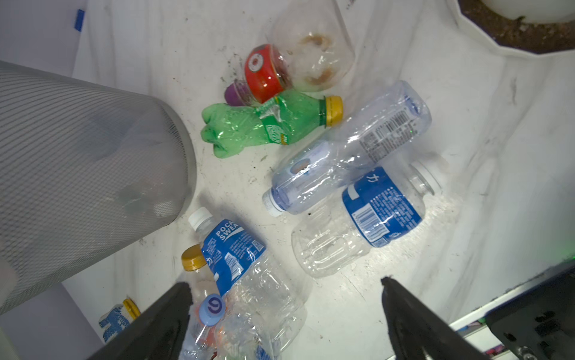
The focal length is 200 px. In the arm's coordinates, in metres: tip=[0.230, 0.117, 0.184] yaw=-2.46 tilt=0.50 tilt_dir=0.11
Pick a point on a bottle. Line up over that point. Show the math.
Bottle: pixel (394, 118)
Going straight down, the gripper lands at: (334, 202)
Offset right in the picture ≈ 0.047 m
Offset up in the picture ≈ 0.077 m
Picture right, in the arm's axes = (cos(yaw), sin(yaw)) = (cos(-2.46), sin(-2.46)) = (-0.777, -0.630)
Picture up, in the arm's axes = (-sin(yaw), cos(yaw)) = (0.630, -0.777)
Move = offset right × picture right + offset up × picture up = 0.047 × (-0.777, -0.630) + 0.077 × (0.630, -0.777) = (0.012, -0.089) m
New position = tip + move = (0.230, 0.117) + (0.012, -0.089) = (0.242, 0.028) m
Length of the move = √(0.012² + (-0.089)²) = 0.090 m
Lined up already (within 0.02 m)? 0.090 ≥ 0.02, so no
